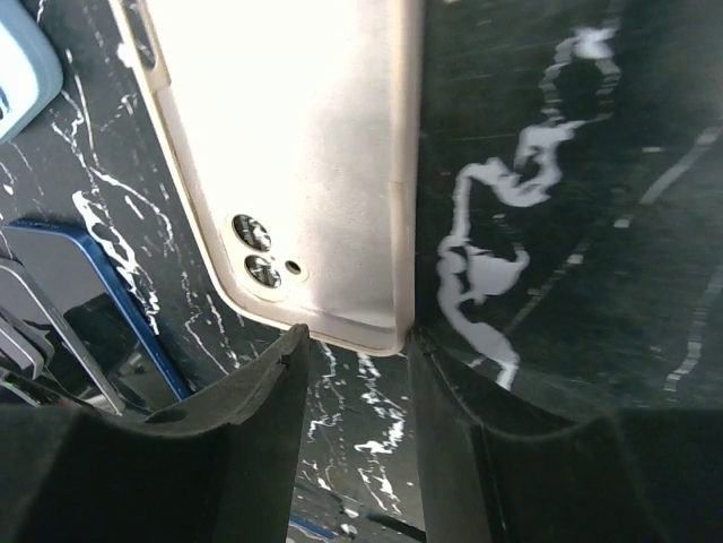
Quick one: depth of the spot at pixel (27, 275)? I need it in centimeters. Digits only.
27.1

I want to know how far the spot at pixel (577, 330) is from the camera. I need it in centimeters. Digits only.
12.2

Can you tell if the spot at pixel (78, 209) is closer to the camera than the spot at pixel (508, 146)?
nope

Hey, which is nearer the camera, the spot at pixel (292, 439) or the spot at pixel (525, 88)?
spot at pixel (525, 88)

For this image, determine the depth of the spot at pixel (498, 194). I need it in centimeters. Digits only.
10.7

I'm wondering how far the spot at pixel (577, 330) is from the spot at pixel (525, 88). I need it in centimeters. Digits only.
6.8

